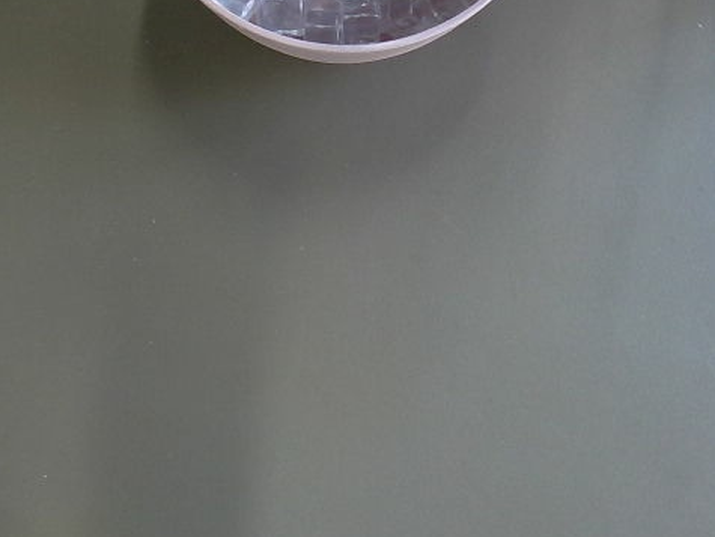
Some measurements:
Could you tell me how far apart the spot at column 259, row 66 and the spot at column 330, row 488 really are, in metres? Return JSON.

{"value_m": 0.246}

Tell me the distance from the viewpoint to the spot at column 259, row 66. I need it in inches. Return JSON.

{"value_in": 15.9}

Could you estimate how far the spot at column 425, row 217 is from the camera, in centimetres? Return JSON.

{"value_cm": 40.4}

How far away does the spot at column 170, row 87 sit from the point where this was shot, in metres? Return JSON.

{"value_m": 0.399}

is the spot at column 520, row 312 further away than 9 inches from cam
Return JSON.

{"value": true}

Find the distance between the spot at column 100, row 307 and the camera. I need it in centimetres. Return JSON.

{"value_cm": 39.2}

